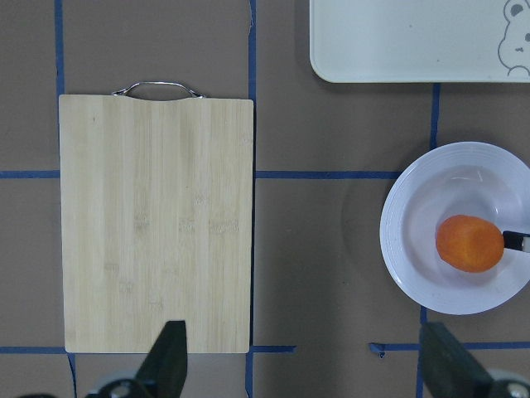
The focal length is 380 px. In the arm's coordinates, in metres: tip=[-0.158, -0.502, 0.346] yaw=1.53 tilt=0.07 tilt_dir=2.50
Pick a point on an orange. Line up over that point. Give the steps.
Orange: pixel (469, 244)
Going straight down, the gripper lands at: (268, 229)
Offset right in the image: about 0.237 m
Offset up in the image: about -0.014 m
Image right, in the arm's axes = (cos(yaw), sin(yaw)) = (cos(1.53), sin(1.53)) = (0.041, 0.999)
Image up, in the arm's axes = (-sin(yaw), cos(yaw)) = (-0.999, 0.041)
Move = offset right * image right + offset up * image up = 0.237 * (0.041, 0.999) + (-0.014) * (-0.999, 0.041) = (0.024, 0.236) m
New position = tip + move = (-0.158, -0.502) + (0.024, 0.236) = (-0.134, -0.266) m
Distance to move = sqrt(0.024^2 + 0.236^2) = 0.237 m
Already lined up (within 0.02 m)? 0.237 >= 0.02, so no
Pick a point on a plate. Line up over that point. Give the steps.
Plate: pixel (472, 178)
Going straight down, the gripper lands at: (268, 229)
Offset right in the image: about 0.268 m
Offset up in the image: about 0.063 m
Image right, in the arm's axes = (cos(yaw), sin(yaw)) = (cos(1.53), sin(1.53)) = (0.041, 0.999)
Image up, in the arm's axes = (-sin(yaw), cos(yaw)) = (-0.999, 0.041)
Move = offset right * image right + offset up * image up = 0.268 * (0.041, 0.999) + 0.063 * (-0.999, 0.041) = (-0.052, 0.270) m
New position = tip + move = (-0.158, -0.502) + (-0.052, 0.270) = (-0.210, -0.232) m
Distance to move = sqrt((-0.052)^2 + 0.270^2) = 0.275 m
Already lined up (within 0.02 m)? 0.275 >= 0.02, so no
